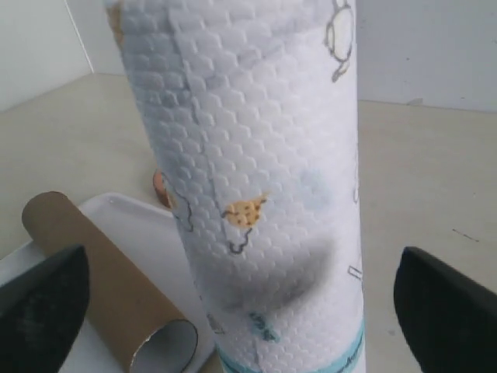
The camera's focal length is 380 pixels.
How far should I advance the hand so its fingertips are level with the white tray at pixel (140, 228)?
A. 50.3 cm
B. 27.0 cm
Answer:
B
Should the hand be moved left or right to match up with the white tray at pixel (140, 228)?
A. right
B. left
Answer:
B
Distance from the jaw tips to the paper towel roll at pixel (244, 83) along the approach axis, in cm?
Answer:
1.1 cm
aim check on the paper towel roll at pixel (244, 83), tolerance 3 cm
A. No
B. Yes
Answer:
A
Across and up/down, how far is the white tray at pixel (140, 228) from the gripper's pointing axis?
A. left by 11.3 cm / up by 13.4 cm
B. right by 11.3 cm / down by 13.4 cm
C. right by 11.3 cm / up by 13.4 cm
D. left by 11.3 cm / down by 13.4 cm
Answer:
D
